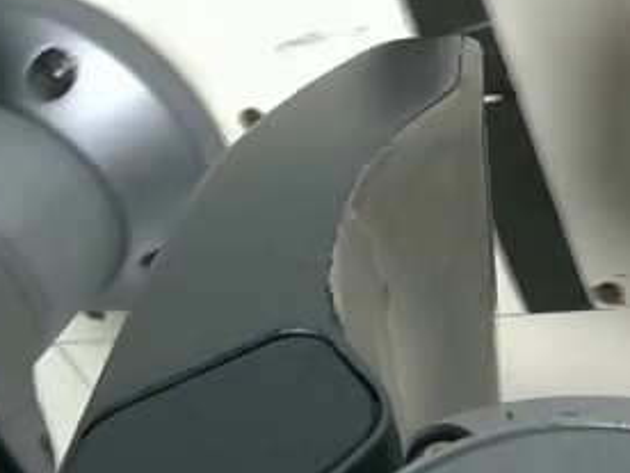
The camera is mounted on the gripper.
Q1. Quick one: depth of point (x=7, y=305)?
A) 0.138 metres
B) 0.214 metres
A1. B

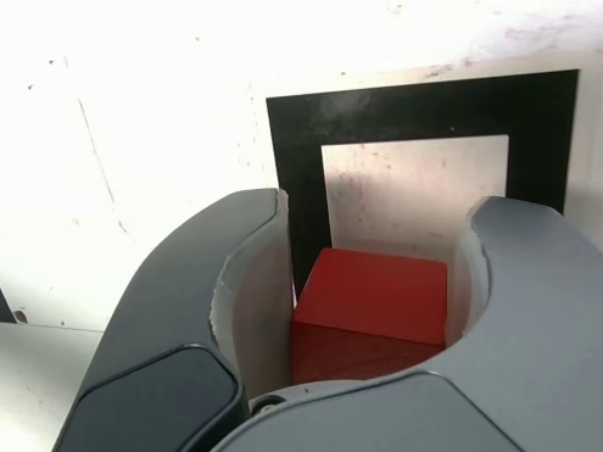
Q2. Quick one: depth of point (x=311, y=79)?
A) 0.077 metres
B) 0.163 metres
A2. B

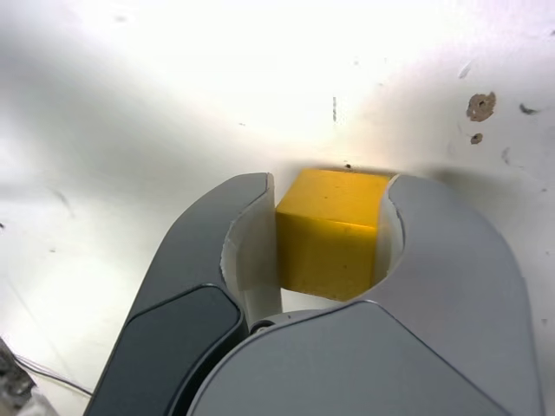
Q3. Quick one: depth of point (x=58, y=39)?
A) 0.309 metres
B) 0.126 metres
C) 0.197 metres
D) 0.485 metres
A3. C

